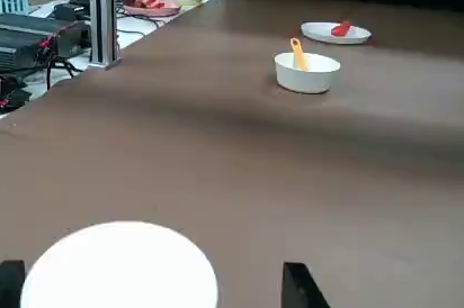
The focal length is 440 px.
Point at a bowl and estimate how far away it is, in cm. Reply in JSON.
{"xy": [314, 81], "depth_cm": 77.0}
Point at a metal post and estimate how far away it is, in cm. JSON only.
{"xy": [104, 35], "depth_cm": 85.2}
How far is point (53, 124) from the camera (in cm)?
63.6
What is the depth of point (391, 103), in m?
0.76
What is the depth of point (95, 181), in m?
0.51
